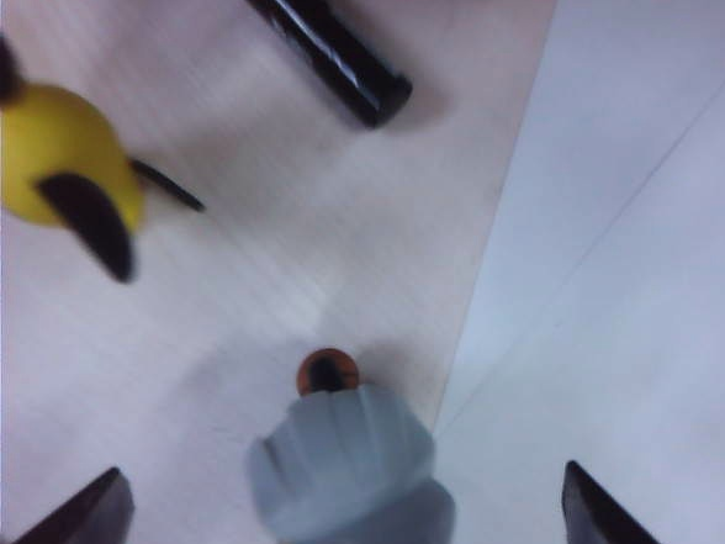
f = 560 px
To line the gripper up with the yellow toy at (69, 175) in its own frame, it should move 0.058 m to the left and 0.036 m up.
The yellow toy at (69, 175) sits 0.079 m from the gripper's fingertips.
